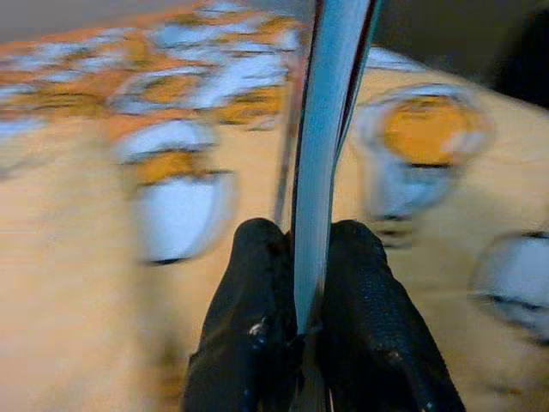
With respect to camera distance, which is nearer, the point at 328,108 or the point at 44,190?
the point at 328,108

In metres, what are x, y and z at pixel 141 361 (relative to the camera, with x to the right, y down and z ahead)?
(-0.083, 0.098, 0.216)

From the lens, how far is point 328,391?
0.069 metres

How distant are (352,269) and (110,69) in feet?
2.613

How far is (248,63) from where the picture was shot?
2.105 ft

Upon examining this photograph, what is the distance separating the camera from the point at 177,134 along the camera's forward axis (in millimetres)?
456

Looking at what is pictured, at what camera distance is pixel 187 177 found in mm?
382

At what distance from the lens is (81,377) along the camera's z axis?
7.83 inches

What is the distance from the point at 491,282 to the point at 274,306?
284 mm

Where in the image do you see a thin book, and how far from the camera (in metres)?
(330, 129), 0.066 metres

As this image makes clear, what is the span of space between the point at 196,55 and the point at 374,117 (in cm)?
47.3

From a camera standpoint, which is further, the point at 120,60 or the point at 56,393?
the point at 120,60

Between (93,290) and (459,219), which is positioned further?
(459,219)

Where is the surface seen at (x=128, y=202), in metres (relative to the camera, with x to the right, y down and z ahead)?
(-0.138, -0.002, 0.327)

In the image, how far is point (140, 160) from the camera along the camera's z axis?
0.419m

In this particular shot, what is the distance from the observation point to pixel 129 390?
200mm

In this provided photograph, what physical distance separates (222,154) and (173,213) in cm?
9.9

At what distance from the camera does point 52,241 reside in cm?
26.4
